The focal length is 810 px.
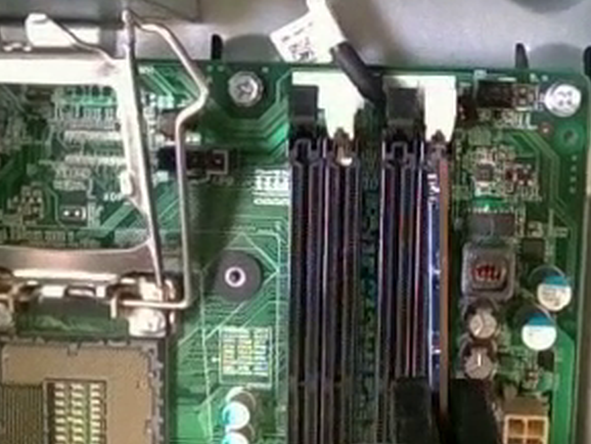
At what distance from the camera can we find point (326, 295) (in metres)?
0.18

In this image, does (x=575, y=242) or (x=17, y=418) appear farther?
(x=17, y=418)

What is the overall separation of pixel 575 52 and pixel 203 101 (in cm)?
8.8

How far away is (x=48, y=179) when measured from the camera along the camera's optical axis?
194mm

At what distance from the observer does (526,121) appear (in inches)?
7.04

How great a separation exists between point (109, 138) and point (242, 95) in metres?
0.03

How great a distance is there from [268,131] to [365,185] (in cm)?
2.7

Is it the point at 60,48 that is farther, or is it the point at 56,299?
the point at 56,299

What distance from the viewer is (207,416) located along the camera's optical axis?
19.8 centimetres

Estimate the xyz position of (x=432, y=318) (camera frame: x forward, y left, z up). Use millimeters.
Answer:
(171, -29, -20)

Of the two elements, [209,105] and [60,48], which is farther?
[209,105]

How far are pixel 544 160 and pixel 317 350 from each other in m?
0.07

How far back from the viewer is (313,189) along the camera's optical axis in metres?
0.18

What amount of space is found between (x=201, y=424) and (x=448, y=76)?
0.10 metres

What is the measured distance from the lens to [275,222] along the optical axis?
189 mm

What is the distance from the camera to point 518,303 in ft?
0.59

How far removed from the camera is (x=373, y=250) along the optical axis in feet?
0.58

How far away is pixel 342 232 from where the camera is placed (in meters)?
0.18

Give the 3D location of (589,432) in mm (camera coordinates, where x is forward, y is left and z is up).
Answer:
(198, -74, -53)

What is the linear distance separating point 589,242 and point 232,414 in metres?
0.10

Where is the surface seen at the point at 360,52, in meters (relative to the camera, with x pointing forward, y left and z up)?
(0.189, -0.016, 0.040)
